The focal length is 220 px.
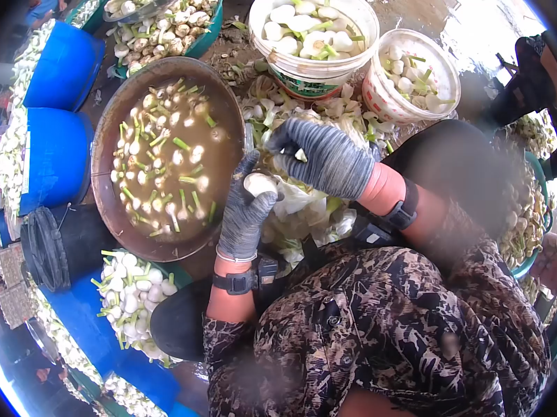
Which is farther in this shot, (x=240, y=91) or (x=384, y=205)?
(x=240, y=91)

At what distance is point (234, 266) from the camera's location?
30.8cm

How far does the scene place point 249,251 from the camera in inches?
12.03

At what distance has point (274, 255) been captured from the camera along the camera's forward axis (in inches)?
26.83

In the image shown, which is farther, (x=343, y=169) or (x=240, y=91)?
(x=240, y=91)

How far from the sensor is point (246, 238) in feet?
0.94

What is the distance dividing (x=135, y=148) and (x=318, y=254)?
675mm

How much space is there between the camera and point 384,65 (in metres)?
0.46

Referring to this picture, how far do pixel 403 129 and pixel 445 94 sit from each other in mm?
213

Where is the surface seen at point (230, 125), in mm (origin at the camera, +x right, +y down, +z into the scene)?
(-136, -239, 572)

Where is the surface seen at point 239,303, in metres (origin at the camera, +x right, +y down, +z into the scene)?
(-0.061, 0.151, 0.311)

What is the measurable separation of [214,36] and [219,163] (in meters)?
0.52

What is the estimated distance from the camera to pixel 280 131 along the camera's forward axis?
0.24m

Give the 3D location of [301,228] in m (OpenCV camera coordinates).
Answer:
(0.058, 0.051, 0.546)

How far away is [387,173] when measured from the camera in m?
0.24

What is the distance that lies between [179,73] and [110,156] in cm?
41.4

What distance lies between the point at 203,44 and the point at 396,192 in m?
0.76

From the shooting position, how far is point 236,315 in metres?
0.30

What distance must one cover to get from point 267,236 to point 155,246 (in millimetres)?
378

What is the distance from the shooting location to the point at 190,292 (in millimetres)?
397
